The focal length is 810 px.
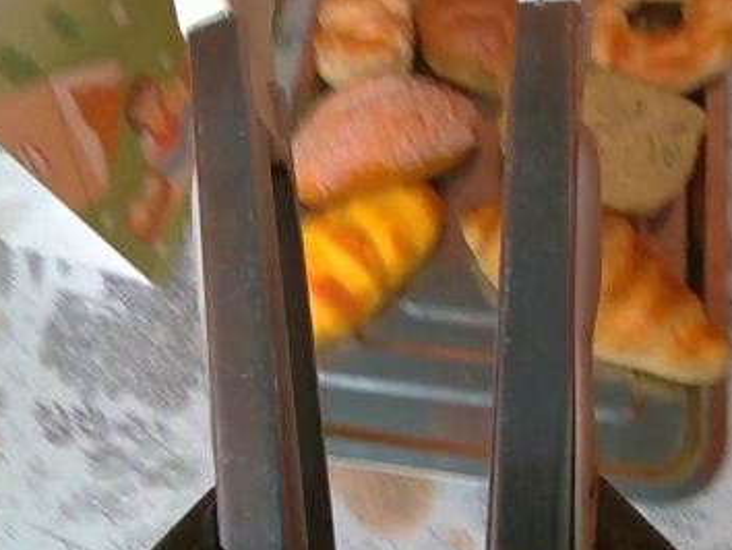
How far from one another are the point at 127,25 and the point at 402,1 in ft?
0.568

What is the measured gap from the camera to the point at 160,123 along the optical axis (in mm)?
434

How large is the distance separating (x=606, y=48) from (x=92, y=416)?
362 millimetres

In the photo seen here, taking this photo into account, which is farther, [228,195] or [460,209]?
[460,209]

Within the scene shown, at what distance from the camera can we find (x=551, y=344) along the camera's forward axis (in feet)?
0.266

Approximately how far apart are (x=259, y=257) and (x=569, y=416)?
3.6 cm

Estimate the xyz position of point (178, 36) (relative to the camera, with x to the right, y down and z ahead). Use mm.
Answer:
(-97, -124, 417)

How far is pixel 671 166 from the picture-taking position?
0.437 metres

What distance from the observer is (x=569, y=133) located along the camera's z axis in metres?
0.085

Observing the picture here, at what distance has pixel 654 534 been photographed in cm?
8.2

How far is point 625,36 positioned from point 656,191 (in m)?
0.100

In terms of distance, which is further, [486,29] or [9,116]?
[486,29]

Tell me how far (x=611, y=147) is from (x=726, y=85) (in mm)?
93

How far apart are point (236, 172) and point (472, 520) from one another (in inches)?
13.70

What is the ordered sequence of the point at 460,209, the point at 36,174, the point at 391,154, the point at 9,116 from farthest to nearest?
the point at 460,209 > the point at 391,154 > the point at 36,174 > the point at 9,116

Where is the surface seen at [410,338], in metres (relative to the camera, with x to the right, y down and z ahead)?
(0.025, 0.034, 0.443)

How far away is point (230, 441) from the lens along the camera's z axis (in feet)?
0.273

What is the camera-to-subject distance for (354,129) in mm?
440

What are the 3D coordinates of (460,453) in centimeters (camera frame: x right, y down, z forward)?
(4.9, 9.1, 41.6)

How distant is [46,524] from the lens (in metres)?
0.431

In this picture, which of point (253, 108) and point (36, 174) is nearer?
point (253, 108)

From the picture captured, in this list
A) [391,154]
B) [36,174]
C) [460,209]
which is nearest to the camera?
[36,174]

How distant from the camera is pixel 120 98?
0.399 metres
